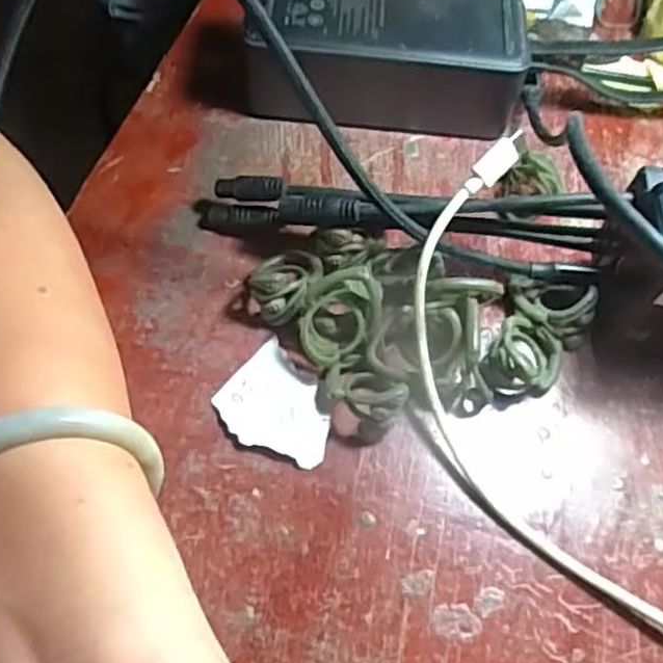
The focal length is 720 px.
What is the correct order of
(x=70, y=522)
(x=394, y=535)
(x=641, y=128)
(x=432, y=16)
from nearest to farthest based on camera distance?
(x=70, y=522) < (x=394, y=535) < (x=432, y=16) < (x=641, y=128)

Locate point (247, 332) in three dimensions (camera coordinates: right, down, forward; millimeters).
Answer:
(-35, -1, 304)

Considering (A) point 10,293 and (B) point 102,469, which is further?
(A) point 10,293

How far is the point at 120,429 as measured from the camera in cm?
22.3

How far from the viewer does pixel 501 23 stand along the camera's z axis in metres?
0.33

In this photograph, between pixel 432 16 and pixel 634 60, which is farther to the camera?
pixel 634 60

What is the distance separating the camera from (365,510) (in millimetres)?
273

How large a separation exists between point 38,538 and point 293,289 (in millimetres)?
134

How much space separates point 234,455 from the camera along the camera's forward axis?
11.04 inches

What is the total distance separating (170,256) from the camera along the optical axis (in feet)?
1.05

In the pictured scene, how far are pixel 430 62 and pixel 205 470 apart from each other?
0.20 meters

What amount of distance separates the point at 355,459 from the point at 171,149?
175 mm

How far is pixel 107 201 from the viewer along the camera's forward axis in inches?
13.05

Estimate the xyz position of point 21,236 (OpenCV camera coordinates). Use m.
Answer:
(-0.106, -0.033, 0.250)

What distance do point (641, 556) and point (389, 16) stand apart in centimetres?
25.5

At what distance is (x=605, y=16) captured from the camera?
0.42m

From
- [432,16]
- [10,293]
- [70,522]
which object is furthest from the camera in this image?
[432,16]

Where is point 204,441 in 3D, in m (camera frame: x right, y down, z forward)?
(-0.048, 0.041, 0.282)

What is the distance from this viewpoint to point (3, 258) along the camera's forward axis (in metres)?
0.24

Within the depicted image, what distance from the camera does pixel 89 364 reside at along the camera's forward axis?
0.24 metres

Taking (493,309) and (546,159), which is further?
(546,159)

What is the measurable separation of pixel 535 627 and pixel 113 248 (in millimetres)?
223

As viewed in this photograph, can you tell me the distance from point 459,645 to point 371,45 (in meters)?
0.25
